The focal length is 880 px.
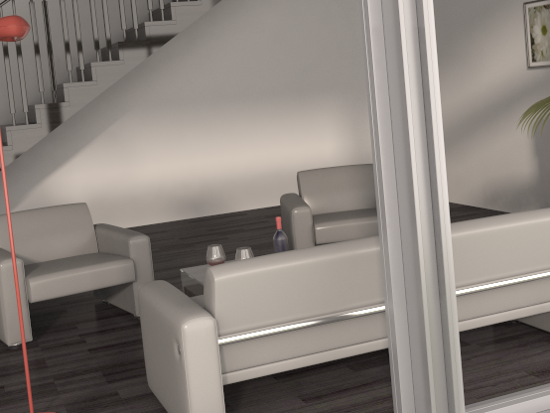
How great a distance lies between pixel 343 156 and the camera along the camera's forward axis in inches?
413

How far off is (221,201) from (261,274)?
21.3 feet

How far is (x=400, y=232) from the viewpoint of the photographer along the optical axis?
3301 millimetres

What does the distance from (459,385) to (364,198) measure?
3.55m

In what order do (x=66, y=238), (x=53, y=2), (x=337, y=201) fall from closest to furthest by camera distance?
(x=66, y=238)
(x=337, y=201)
(x=53, y=2)

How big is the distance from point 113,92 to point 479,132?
12.7 ft

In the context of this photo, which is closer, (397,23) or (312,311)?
(397,23)

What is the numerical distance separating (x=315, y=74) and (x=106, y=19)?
2.80 metres

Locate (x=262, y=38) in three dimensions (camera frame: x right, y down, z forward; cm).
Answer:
(-14, -193, 999)

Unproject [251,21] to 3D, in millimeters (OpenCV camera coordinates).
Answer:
(-266, -2108, 9931)

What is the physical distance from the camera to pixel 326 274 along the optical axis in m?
3.67

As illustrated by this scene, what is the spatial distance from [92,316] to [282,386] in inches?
83.7

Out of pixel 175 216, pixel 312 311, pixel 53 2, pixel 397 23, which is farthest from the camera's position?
pixel 175 216

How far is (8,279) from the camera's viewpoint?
206 inches

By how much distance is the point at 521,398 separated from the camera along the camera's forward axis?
11.5 feet

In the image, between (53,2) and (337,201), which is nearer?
(337,201)

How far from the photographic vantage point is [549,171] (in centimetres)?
759

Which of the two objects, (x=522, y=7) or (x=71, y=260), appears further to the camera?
(x=522, y=7)

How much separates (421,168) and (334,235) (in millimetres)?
2984

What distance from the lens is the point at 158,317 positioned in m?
3.79

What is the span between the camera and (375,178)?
130 inches

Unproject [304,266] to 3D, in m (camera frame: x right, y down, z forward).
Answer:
(0.12, 0.24, 3.61)

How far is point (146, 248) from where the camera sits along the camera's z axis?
5.65 meters
